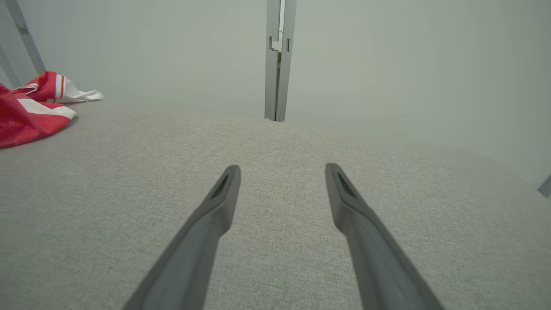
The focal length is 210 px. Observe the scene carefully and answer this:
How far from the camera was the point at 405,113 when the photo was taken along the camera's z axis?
66.5 centimetres

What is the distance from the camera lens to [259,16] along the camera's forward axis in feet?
1.99

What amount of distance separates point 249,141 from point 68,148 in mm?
271

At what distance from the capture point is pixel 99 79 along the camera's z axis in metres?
0.82

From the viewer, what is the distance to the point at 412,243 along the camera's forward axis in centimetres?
21.4

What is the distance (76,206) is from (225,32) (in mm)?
609

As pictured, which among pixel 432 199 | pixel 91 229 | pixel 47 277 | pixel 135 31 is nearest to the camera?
pixel 47 277

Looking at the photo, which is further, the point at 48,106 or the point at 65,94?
the point at 65,94

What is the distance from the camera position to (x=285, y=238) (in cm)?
20.8

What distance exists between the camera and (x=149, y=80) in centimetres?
78.4

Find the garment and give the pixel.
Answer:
(30, 116)

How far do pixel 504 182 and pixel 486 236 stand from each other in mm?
174

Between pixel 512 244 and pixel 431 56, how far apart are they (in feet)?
1.76

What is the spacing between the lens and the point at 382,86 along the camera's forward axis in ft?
2.10

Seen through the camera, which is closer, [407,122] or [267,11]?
[267,11]

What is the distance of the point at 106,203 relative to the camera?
22.9 centimetres

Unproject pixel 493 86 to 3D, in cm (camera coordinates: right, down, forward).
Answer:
(62.1, -19.4, 57.5)

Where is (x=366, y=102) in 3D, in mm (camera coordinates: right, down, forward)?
(290, -166, 672)
